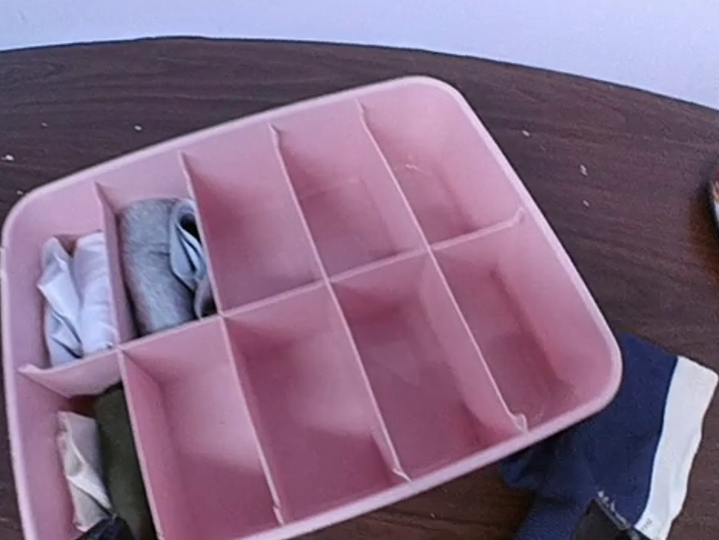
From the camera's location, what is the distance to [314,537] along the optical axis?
0.891 ft

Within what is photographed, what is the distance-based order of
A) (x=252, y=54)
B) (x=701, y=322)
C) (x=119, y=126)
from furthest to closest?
(x=252, y=54)
(x=119, y=126)
(x=701, y=322)

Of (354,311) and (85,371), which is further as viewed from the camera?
(354,311)

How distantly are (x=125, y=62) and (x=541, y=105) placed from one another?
416mm

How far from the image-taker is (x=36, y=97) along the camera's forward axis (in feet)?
1.49

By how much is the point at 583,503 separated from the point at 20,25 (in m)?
0.72

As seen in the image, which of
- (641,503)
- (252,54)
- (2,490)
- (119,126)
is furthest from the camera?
(252,54)

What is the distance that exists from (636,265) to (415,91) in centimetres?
21.2

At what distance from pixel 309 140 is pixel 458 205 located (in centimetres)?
11.5

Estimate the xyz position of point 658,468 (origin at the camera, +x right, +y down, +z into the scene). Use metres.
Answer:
(0.188, 0.123, 0.274)

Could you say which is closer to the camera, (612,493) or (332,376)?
(612,493)

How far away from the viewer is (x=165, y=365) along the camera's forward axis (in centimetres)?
28.9

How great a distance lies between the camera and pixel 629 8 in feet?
1.30

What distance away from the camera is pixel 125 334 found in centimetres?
27.2

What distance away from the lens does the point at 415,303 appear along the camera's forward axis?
337 millimetres

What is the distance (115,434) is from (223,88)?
0.32 m

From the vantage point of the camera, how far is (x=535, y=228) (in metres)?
0.28

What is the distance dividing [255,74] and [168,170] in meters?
0.19

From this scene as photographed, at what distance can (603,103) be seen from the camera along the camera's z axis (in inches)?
17.82

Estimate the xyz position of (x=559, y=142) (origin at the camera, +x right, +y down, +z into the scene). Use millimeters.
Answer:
(175, -111, 423)

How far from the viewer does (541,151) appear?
417mm

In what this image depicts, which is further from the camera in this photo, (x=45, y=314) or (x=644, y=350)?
(x=644, y=350)

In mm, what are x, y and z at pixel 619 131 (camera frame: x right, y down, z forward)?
(244, -129, 435)
